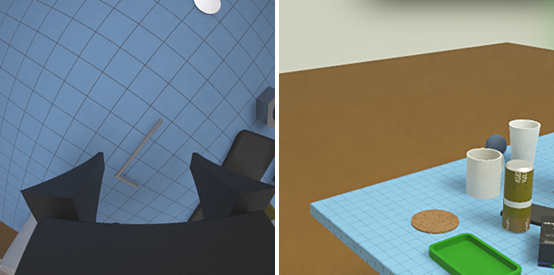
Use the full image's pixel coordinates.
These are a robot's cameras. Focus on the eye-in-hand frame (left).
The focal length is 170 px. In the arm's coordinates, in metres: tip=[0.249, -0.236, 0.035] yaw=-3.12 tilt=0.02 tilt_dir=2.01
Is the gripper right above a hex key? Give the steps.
Hex key: at (136, 153)
Spot straight below the gripper: (146, 142)
Offset right in the picture: about -0.008 m
Offset up in the picture: about -0.012 m
Picture right, in the arm's axes = (cos(yaw), sin(yaw)) = (cos(-3.12), sin(-3.12)) = (-1.000, -0.022)
Picture up, in the arm's axes = (-sin(yaw), cos(yaw)) = (0.022, -1.000)
Move = offset right * picture right + offset up * picture up = -0.008 * (-1.000, -0.022) + (-0.012) * (0.022, -1.000) = (0.008, 0.012) m
Goal = tip + move = (0.249, -0.236) + (0.008, 0.012) = (0.257, -0.224) m
Distance to move = sqrt(0.008^2 + 0.012^2) = 0.014 m
Lined up (within 0.02 m)? 0.014 < 0.02, so yes
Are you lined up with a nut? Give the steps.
Nut: at (267, 106)
Spot straight below the gripper: (146, 142)
Offset right in the picture: about 0.115 m
Offset up in the picture: about 0.046 m
Picture right, in the arm's axes = (cos(yaw), sin(yaw)) = (cos(-3.12), sin(-3.12)) = (-1.000, -0.022)
Picture up, in the arm's axes = (-sin(yaw), cos(yaw)) = (0.022, -1.000)
Move = offset right * picture right + offset up * picture up = 0.115 * (-1.000, -0.022) + 0.046 * (0.022, -1.000) = (-0.114, -0.049) m
Goal = tip + move = (0.249, -0.236) + (-0.114, -0.049) = (0.135, -0.285) m
Distance to move = sqrt((-0.114)^2 + (-0.049)^2) = 0.124 m
Lined up (within 0.02 m)? 0.124 >= 0.02, so no
